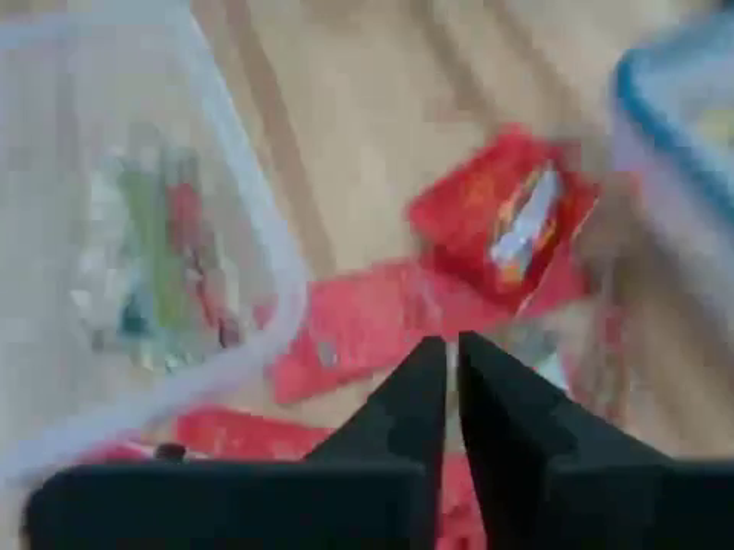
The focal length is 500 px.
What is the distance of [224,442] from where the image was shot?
18.4cm

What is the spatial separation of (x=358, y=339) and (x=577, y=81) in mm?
178

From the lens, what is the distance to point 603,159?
226 mm

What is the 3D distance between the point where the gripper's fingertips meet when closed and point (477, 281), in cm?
9.7

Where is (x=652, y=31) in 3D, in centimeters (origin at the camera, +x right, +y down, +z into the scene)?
(16.0, -13.7, 26.3)

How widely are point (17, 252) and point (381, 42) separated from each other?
201mm

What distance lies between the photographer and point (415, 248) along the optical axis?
0.213 m

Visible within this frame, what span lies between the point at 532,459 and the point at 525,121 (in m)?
0.214

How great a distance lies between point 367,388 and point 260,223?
0.290 feet

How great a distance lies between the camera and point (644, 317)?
192 millimetres

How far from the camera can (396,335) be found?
195mm

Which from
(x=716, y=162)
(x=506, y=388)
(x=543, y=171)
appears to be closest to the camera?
(x=506, y=388)

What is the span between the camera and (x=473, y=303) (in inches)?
7.79

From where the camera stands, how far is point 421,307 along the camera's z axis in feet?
0.653

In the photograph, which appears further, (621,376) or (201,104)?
(201,104)

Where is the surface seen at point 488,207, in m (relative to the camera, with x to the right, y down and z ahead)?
(0.053, -0.030, 0.213)

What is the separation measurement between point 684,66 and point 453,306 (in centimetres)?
12.5

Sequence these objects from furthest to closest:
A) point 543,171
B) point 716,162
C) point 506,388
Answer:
point 543,171 > point 716,162 > point 506,388

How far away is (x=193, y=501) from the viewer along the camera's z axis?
0.036 m

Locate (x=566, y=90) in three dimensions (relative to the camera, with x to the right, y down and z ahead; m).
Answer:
(0.103, -0.095, 0.247)

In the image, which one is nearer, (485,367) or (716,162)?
(485,367)

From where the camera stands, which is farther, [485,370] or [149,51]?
[149,51]

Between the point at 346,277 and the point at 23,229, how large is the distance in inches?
5.69

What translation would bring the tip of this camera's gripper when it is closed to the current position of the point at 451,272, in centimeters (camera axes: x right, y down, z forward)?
(1.5, -2.0, 9.7)

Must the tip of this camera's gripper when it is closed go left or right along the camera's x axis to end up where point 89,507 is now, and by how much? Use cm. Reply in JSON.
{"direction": "left", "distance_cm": 4.0}

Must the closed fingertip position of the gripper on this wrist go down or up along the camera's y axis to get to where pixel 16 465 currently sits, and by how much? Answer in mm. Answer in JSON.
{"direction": "down", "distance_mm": 49}

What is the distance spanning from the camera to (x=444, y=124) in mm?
242
